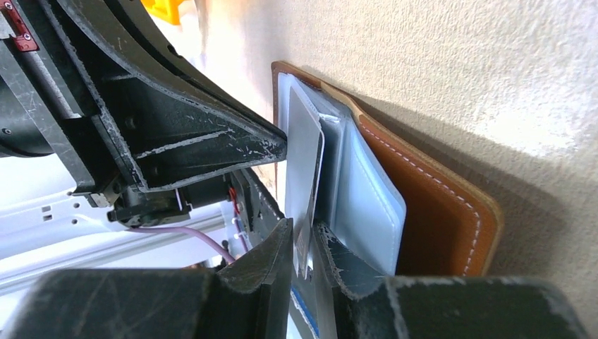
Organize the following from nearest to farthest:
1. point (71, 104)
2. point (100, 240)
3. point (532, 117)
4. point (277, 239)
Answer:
point (532, 117), point (277, 239), point (71, 104), point (100, 240)

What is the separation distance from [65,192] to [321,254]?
15.43 inches

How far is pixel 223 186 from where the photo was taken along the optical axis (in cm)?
42.0

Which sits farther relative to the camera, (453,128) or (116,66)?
(116,66)

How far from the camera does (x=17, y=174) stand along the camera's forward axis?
571 millimetres

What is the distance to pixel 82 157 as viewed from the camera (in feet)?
0.47

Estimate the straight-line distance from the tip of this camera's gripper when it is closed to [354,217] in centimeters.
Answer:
3.9

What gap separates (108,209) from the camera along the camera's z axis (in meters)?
0.36

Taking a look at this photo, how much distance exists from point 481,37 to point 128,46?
0.14 m

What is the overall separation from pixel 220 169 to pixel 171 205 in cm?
24.0

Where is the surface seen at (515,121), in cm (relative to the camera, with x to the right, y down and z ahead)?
(4.6, -1.2, 6.7)

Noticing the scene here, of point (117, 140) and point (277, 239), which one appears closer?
point (277, 239)

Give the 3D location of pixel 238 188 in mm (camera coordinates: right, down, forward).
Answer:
(-83, 19, 385)

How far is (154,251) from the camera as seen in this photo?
720mm

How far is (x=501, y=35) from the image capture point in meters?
0.07

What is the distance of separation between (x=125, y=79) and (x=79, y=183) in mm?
57

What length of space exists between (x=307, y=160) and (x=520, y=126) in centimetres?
8.5

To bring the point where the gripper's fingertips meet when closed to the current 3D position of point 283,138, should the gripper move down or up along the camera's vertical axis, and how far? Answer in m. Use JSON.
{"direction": "up", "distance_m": 0.046}

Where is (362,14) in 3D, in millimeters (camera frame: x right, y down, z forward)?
(20, -55, 105)

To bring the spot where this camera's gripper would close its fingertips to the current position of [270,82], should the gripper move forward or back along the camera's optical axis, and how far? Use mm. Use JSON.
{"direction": "forward", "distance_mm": 62}

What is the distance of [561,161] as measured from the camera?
0.06 metres

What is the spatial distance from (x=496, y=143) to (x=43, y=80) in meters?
0.17

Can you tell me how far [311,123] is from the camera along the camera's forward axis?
0.13 meters

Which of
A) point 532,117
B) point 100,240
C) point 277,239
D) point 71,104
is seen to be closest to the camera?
point 532,117

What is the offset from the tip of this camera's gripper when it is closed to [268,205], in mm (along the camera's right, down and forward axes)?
(-34, 4, 151)

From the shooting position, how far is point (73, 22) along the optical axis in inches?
4.86

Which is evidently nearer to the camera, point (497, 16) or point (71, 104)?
point (497, 16)
